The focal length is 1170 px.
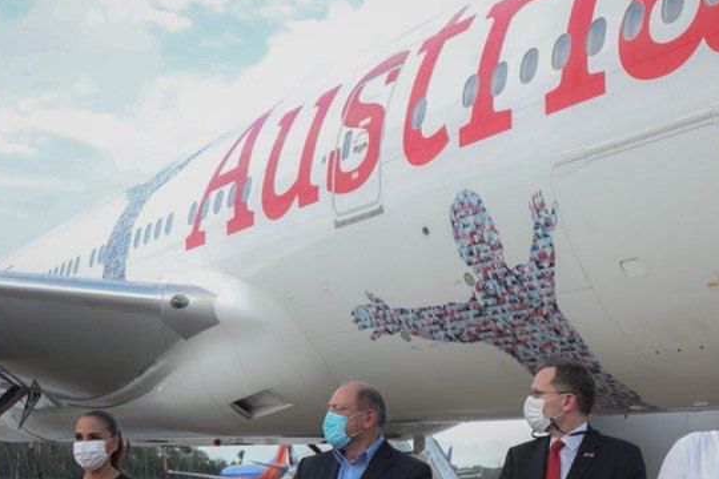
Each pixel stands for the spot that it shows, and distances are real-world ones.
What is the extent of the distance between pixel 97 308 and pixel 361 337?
2.69 meters

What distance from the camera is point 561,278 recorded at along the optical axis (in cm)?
639

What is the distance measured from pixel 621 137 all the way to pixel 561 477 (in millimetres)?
3051

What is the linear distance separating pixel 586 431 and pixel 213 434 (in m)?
8.18

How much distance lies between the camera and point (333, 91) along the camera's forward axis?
900 centimetres

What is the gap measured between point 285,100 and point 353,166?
2.36 m

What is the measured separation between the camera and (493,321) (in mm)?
6997

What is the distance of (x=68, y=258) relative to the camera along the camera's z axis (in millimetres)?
14389

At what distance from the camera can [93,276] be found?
13026mm

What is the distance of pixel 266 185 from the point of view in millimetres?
9155

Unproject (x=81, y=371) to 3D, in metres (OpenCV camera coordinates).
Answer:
(-2.58, 1.23, 10.67)

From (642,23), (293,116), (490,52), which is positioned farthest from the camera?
(293,116)

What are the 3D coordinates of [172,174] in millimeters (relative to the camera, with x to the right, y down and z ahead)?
(-1906, -650, 11862)

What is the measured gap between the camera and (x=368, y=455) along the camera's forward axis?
11.1 feet

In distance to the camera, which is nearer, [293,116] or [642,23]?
[642,23]

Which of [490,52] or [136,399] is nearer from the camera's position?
[490,52]

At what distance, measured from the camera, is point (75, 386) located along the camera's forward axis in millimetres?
11129

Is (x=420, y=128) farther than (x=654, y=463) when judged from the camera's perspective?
No

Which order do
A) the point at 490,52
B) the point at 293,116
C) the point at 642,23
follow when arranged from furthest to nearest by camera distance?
the point at 293,116 → the point at 490,52 → the point at 642,23

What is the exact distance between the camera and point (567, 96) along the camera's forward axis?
6298 mm

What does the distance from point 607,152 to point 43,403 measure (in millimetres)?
9342

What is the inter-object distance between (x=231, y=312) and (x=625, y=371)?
3.64 meters

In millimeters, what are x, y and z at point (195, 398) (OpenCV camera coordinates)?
(-1421, 1374, 9949)
